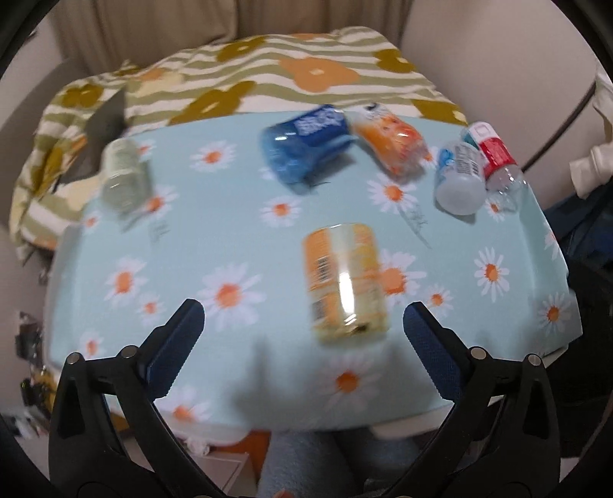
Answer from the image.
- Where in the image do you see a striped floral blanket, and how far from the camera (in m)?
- (306,73), 0.701 metres
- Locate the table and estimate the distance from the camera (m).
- (191,245), 0.227 metres
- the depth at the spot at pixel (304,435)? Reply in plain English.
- About 0.146 metres from the camera.
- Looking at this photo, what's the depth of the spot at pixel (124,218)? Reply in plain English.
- Around 0.242 metres.
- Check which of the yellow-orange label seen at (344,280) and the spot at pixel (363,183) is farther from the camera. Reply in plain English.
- Looks like the spot at pixel (363,183).
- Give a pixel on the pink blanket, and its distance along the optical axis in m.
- I can't spot any pink blanket.
